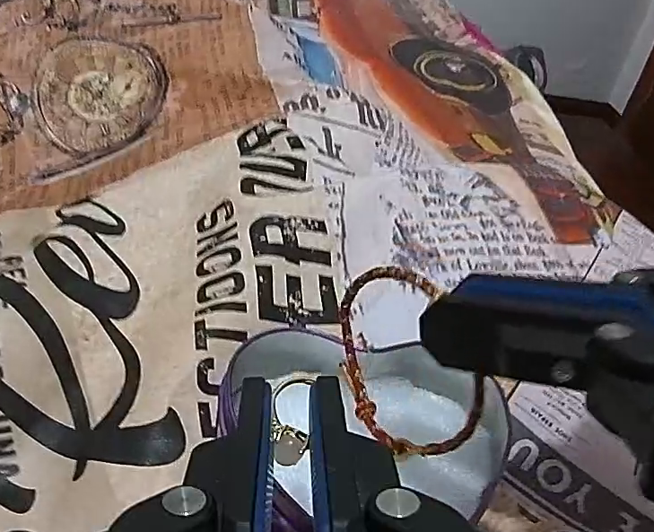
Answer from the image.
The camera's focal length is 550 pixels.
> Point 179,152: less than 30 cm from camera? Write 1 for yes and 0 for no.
0
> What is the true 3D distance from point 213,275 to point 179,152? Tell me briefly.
Measured point to point, point 213,275 and point 179,152 are 20.0 cm apart.
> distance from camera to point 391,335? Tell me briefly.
The depth of point 391,335 is 25.2 cm.
